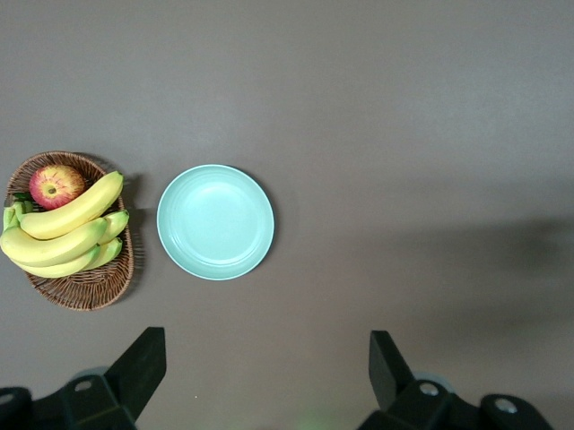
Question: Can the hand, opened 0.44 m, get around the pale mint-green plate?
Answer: Yes

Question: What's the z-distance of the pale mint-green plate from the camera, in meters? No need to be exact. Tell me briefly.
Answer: About 0.60 m from the camera.

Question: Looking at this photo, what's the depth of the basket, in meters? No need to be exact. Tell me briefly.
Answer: The depth is 0.63 m.

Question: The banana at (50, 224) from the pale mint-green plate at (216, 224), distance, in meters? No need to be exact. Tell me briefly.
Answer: About 0.25 m, straight-line.

